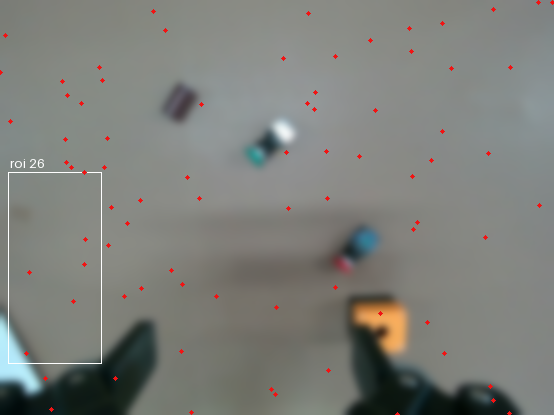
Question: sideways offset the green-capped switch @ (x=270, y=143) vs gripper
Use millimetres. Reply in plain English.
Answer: About 1 mm to the right.

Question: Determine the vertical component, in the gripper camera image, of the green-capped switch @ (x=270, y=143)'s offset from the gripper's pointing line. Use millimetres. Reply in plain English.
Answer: Go 119 mm up.

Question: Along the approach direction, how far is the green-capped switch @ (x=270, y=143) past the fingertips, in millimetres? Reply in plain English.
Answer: Around 362 mm to go.

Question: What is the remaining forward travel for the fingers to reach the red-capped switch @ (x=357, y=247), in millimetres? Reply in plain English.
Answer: Close to 370 mm.

